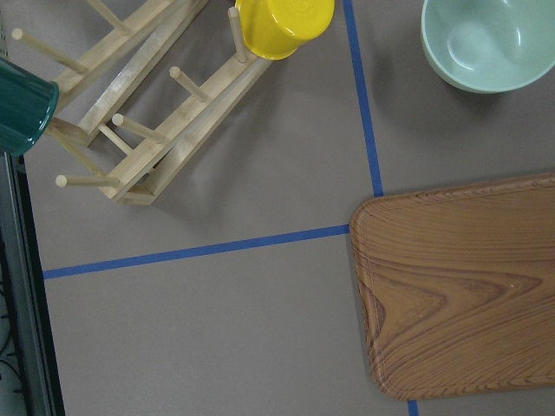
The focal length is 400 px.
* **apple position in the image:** No apple visible
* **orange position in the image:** Not in the image
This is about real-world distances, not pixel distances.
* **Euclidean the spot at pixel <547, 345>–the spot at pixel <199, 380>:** 36.6 centimeters
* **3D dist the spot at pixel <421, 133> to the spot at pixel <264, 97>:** 17.3 centimeters
